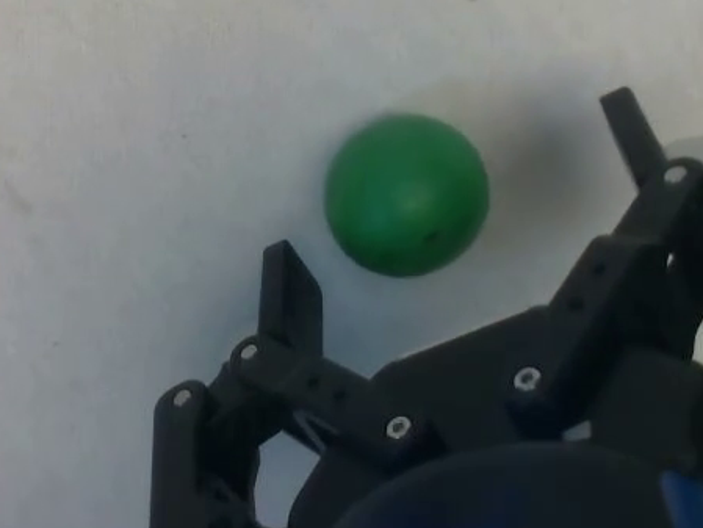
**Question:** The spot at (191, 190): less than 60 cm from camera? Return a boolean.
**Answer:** True

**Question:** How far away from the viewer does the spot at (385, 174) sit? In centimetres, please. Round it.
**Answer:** Depth: 24 cm.

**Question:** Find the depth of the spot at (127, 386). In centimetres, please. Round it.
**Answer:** It's 31 cm away.

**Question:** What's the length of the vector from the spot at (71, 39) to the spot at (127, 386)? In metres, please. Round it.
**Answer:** They're about 0.12 m apart.

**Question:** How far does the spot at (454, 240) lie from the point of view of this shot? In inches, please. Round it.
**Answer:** Maybe 10 in.

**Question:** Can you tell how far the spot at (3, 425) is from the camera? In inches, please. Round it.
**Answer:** Around 12 in.

